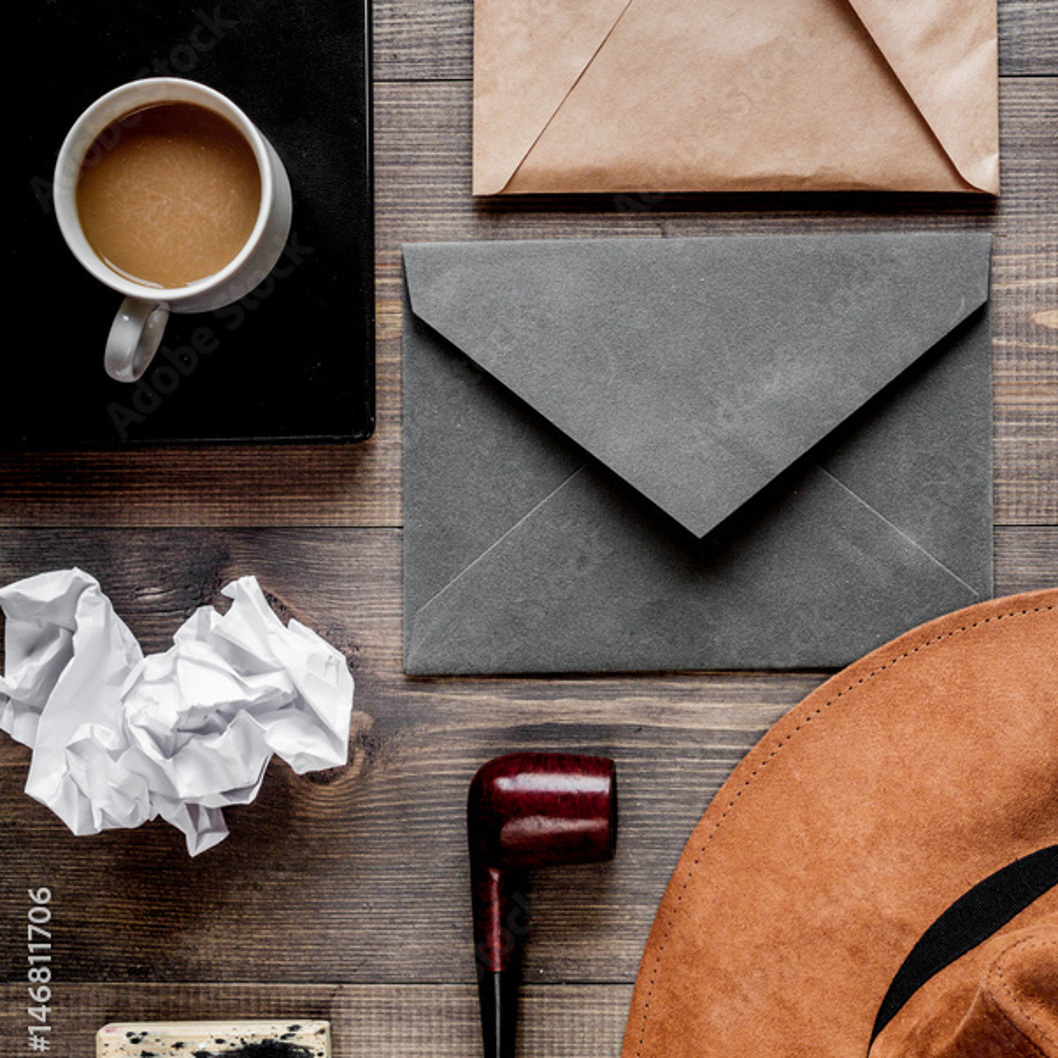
<question>Which one is more distant from the lens: the spot at (281, 548) or the white coffee cup? Reply in plain English.</question>
<answer>Depth comparison of the spot at (281, 548) and the white coffee cup: the farther is the spot at (281, 548).</answer>
<question>What is the distance between the camera and the smoking pipe in centimetres? Reply in plain English.</question>
<answer>From where the picture was taken, the smoking pipe is about 42.7 cm away.</answer>
<question>Could you check if the spot at (444, 62) is closer to the camera than 20 cm? Write 1 for yes and 0 for no.</question>
<answer>0</answer>
<question>How far off is the spot at (411, 153) from whoever took this picture in centimetres? Reply in plain English.</question>
<answer>Looking through the camera, the spot at (411, 153) is about 44.9 cm away.</answer>
<question>How far is it from the gray envelope at (693, 448) over to the smoking pipe at (502, 913) in centimetres? Reply in plain English.</question>
<answer>The real-world distance between the gray envelope at (693, 448) and the smoking pipe at (502, 913) is approximately 15.5 cm.</answer>
<question>Find the distance between the gray envelope at (693, 448) and the camera. (Unit: centimetres) Reply in plain English.</question>
<answer>The camera sees the gray envelope at (693, 448) at a depth of 43.0 cm.</answer>
<question>How far does the spot at (251, 937) lie from the point of view of this shot in centimetres? Reply in plain English.</question>
<answer>The camera is separated from the spot at (251, 937) by 44.4 cm.</answer>
